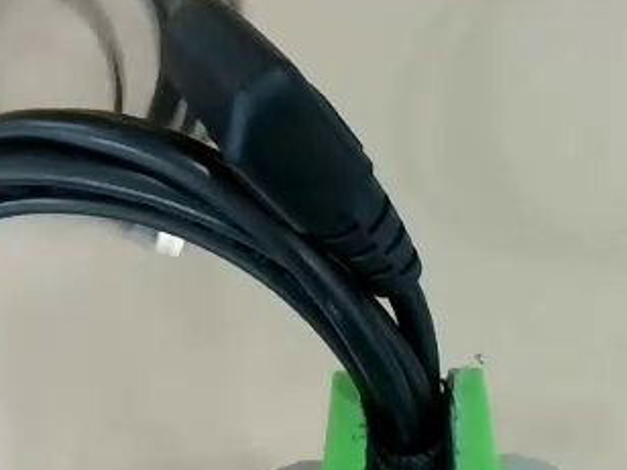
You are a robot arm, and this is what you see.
Is the spot at (316, 116) nearer than 20 cm to the camera or not? (yes/no) yes
Is the spot at (23, 357) nearer than 62 cm to the camera or not? (yes/no) yes
Is the spot at (507, 369) nearer than 30 cm to the camera or not? (yes/no) no
Is the spot at (112, 94) nearer than 55 cm to the camera or not? (yes/no) yes
